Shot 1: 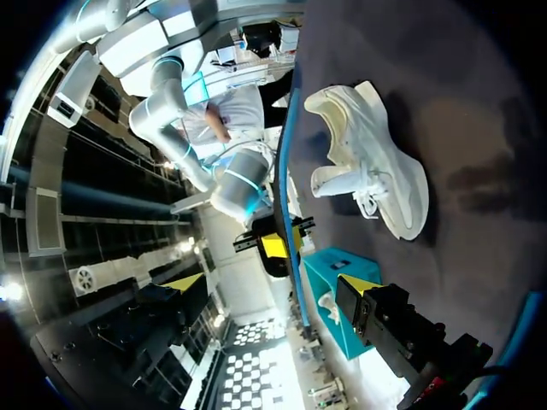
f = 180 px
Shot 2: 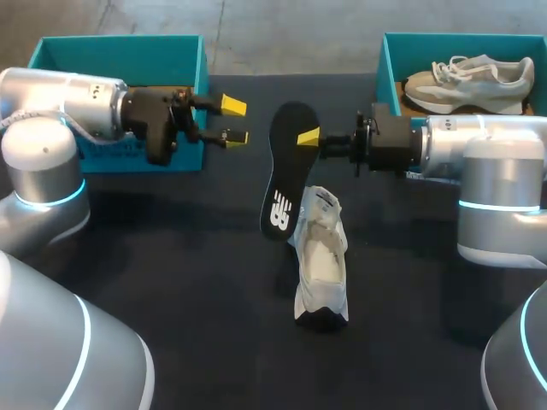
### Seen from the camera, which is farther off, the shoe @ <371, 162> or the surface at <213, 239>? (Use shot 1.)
The surface at <213, 239>

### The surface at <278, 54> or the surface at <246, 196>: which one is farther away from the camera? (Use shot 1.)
The surface at <278, 54>

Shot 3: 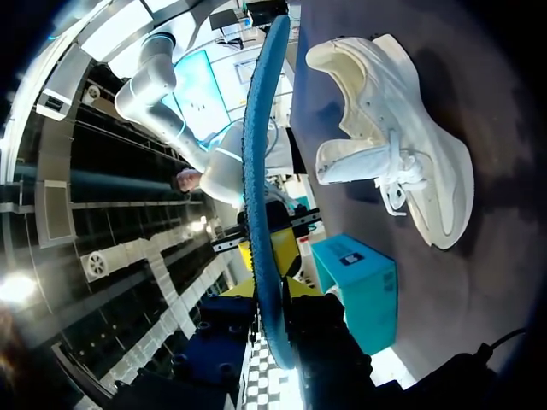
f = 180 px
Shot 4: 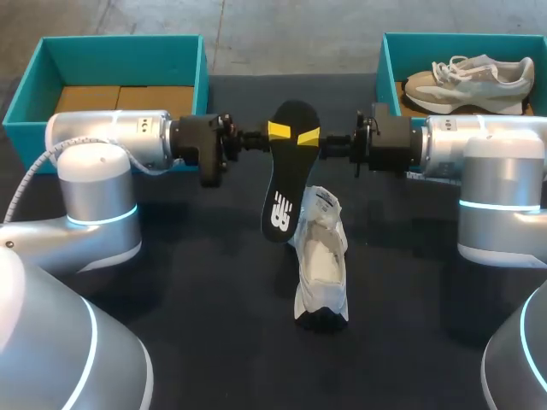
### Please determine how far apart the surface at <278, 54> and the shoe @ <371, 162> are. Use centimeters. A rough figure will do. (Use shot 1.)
~244 centimeters

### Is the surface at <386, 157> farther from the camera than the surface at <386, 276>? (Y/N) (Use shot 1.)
N

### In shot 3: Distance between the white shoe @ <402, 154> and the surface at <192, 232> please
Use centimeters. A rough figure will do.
~683 centimeters

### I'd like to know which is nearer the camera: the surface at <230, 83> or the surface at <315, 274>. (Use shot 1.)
The surface at <315, 274>

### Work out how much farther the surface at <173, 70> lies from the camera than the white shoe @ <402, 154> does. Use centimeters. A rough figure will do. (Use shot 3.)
~20 centimeters

